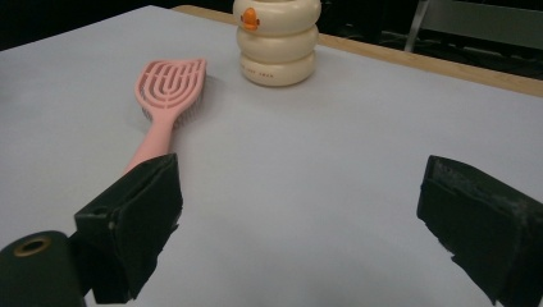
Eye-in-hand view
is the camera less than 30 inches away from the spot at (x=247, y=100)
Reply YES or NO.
YES
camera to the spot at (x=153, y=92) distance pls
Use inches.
11.9 inches
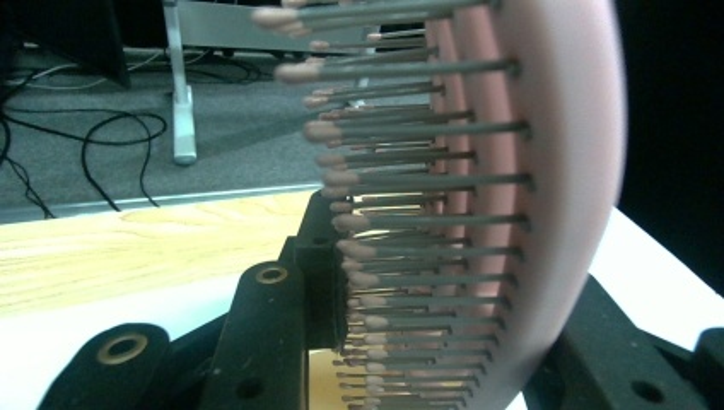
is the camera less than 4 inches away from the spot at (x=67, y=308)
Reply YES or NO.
NO
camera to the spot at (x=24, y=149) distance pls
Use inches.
45.0 inches
